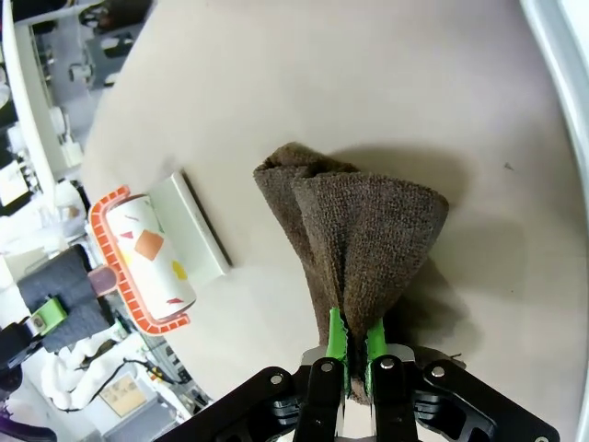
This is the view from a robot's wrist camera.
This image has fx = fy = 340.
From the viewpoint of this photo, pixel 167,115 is 275 mm away.
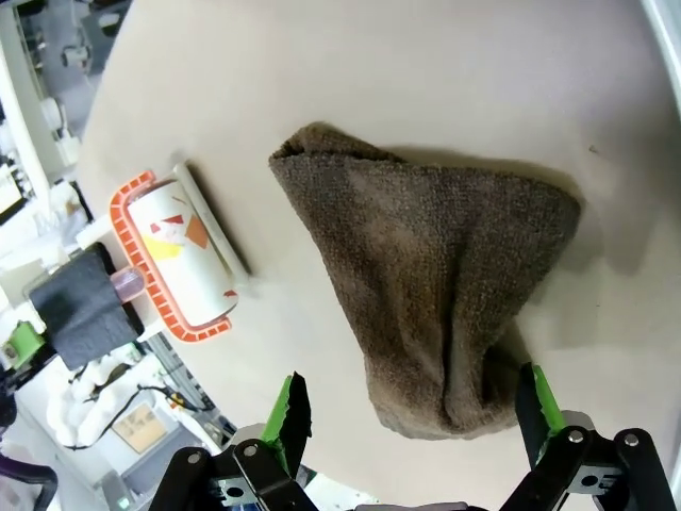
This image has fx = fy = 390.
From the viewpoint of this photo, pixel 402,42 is 127 mm away.
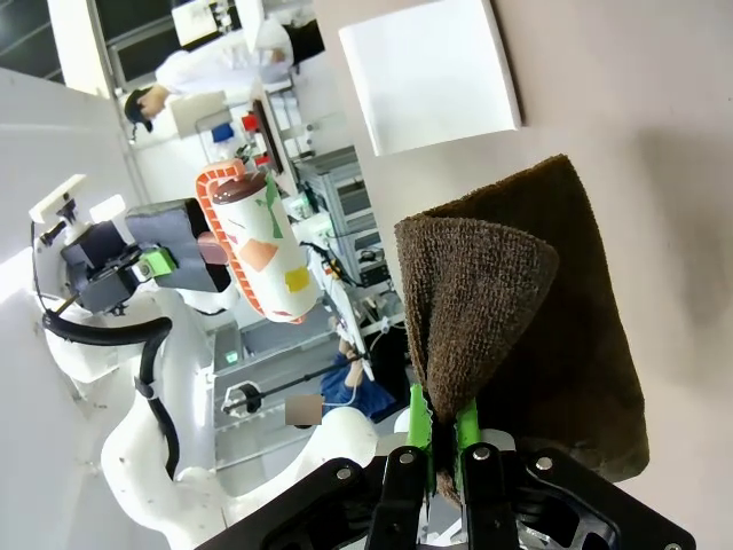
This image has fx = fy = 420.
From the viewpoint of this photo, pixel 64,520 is 1498 mm away.
